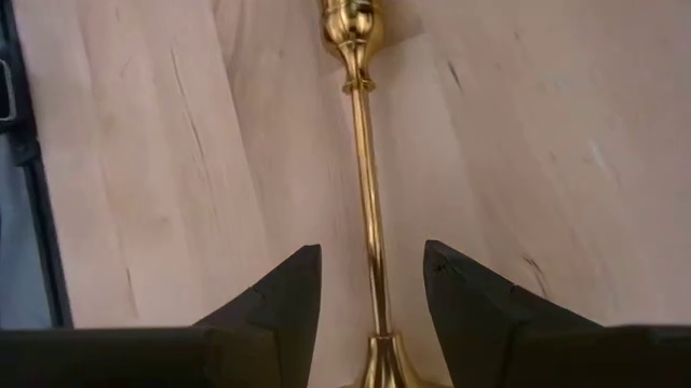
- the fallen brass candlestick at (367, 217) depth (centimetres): 13.0
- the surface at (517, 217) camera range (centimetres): 12.8
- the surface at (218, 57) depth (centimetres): 17.5
